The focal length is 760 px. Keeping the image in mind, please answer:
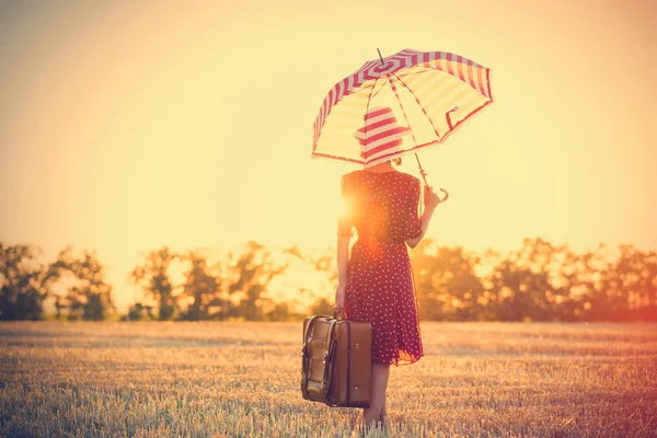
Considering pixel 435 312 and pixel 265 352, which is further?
pixel 435 312

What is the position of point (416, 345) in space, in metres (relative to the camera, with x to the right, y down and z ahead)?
(0.72, 1.03, 6.14)

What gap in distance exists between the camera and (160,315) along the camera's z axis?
126 ft

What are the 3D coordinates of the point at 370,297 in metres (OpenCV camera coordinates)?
(0.34, 0.63, 6.06)

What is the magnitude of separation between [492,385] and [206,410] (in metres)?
4.06

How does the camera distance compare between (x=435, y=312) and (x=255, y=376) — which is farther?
(x=435, y=312)

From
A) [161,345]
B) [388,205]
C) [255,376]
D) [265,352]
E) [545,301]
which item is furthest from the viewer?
[545,301]

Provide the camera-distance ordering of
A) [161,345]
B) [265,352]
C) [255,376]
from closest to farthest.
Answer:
[255,376]
[265,352]
[161,345]

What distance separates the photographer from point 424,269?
42.7 m

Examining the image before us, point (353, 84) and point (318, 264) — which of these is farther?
point (318, 264)

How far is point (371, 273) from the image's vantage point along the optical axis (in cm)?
604

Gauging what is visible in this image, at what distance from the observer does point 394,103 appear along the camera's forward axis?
6598 mm

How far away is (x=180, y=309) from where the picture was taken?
130 feet

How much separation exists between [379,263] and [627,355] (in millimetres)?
10807

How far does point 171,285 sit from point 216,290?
2.53 meters

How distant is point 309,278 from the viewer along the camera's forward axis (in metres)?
42.1

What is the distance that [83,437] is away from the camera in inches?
247

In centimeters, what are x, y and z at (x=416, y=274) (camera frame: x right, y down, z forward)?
(484, 304, 4156)

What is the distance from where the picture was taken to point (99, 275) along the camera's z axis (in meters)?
40.6

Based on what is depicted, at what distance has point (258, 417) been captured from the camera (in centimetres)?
708

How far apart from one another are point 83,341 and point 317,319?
14723 millimetres

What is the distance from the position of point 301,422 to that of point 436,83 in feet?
10.5

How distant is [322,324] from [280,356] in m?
8.83
